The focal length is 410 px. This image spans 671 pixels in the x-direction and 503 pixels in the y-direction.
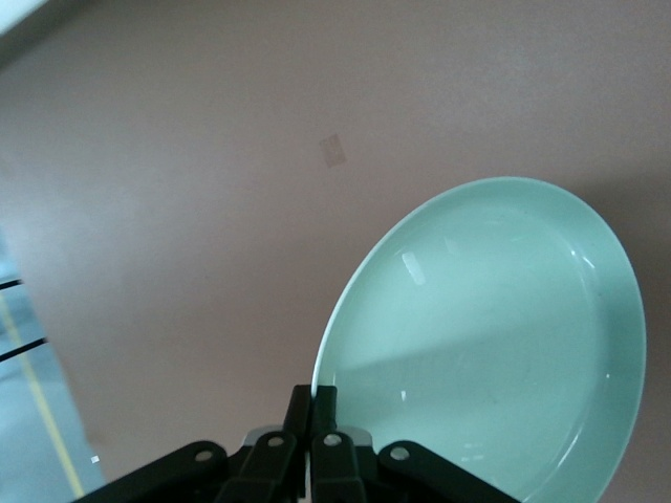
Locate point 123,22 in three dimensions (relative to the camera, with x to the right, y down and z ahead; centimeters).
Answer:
(-25.7, -27.8, 47.9)

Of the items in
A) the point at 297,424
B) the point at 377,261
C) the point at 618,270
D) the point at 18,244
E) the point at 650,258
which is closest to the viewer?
the point at 297,424

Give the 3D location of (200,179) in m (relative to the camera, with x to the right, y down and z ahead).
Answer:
(-0.168, -0.093, 0.494)

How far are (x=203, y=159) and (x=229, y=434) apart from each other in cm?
39.9

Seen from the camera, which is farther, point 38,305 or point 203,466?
point 38,305

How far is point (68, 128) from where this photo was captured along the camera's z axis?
56.9cm

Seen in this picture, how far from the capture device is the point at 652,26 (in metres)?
0.29

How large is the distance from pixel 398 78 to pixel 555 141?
0.14 m

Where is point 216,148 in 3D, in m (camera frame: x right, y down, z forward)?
(-0.142, -0.125, 0.472)

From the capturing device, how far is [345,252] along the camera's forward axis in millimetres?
435

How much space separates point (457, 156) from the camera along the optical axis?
1.193 ft

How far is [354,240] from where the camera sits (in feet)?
1.40

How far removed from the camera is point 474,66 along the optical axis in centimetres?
33.8

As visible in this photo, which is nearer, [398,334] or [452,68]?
[398,334]

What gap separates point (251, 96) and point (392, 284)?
0.34 m

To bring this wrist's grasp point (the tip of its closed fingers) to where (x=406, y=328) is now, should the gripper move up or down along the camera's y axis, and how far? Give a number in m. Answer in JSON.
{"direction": "up", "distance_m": 0.031}

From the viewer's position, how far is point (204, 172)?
0.49 m

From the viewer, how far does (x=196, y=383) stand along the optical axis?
0.60 meters

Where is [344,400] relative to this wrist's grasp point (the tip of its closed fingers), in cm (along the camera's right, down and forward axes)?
(1.3, -0.2, 0.3)

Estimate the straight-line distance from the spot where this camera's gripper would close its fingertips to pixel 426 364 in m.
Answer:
0.05

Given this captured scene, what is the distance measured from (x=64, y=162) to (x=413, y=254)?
0.62 m

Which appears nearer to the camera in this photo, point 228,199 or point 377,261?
point 377,261

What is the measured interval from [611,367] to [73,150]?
2.201 feet

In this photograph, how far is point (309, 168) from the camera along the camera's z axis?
42.7cm

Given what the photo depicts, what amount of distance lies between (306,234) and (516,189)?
0.998 feet

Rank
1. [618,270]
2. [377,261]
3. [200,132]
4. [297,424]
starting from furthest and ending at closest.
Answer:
[200,132] → [618,270] → [377,261] → [297,424]

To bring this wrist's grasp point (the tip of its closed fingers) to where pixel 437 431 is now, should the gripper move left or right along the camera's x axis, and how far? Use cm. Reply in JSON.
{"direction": "right", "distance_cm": 5.5}
